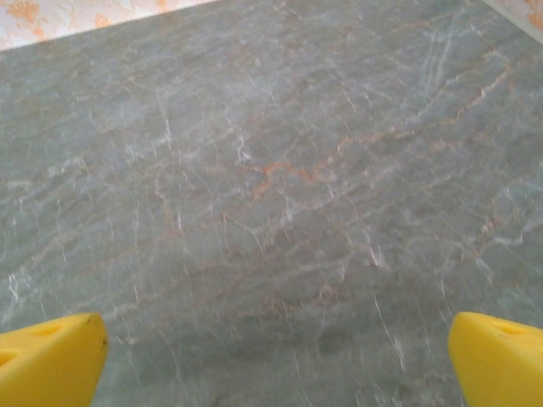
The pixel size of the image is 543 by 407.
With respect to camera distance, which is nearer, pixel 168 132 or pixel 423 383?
pixel 423 383

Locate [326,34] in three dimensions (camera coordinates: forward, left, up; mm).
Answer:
(289, -47, 144)

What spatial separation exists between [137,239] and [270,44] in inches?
7.93

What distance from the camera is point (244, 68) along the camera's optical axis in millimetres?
276

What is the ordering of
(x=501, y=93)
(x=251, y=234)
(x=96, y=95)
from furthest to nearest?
(x=96, y=95) > (x=501, y=93) > (x=251, y=234)

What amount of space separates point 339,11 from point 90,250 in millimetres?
285

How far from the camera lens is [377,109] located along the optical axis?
0.22 m

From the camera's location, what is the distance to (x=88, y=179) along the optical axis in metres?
0.22

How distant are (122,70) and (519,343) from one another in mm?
331

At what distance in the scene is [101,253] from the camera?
0.19m

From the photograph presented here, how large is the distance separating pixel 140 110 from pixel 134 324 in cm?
16.7

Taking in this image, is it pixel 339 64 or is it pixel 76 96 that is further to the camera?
pixel 76 96

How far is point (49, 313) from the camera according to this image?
17.0cm

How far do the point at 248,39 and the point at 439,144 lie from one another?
195mm

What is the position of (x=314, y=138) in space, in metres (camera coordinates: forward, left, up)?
(0.215, -0.027, 0.041)

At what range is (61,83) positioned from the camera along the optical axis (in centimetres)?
30.6

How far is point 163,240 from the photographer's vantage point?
18.5cm

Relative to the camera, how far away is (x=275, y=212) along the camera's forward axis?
0.19 m

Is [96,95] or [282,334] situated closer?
[282,334]

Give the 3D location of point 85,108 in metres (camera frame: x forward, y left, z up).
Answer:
(0.275, 0.149, 0.077)

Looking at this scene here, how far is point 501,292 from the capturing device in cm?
14.3

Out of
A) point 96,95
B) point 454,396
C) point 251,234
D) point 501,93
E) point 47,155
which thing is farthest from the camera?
point 96,95

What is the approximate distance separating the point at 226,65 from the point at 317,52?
0.07 meters
